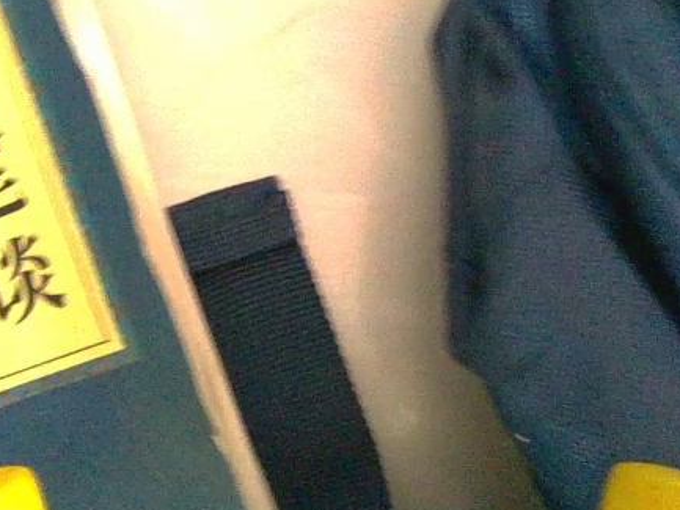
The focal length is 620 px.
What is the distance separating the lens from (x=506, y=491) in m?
0.14

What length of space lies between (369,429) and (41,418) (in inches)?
2.63

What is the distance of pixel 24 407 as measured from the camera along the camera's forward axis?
0.11 metres

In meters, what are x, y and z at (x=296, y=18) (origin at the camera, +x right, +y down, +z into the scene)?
(-0.010, -0.053, 0.139)

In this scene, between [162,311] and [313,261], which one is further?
[313,261]

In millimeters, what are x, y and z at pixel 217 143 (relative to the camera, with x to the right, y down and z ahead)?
(-27, -24, 133)

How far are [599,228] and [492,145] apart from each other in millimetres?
23

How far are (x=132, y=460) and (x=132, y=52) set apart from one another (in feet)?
0.27

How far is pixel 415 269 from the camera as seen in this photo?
0.14m

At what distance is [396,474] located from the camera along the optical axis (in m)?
0.14

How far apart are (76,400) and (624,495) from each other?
0.302ft

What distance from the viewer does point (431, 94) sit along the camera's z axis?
0.478 feet

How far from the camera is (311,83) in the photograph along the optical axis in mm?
139

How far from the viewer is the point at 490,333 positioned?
0.11 metres

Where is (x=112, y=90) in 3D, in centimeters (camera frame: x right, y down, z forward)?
(-4.0, -2.9, 10.7)

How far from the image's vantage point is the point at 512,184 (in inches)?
4.22

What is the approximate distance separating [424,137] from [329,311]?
0.151 ft

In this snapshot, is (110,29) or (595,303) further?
(110,29)

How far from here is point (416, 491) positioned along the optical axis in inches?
5.51

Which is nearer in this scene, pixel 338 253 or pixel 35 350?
pixel 35 350
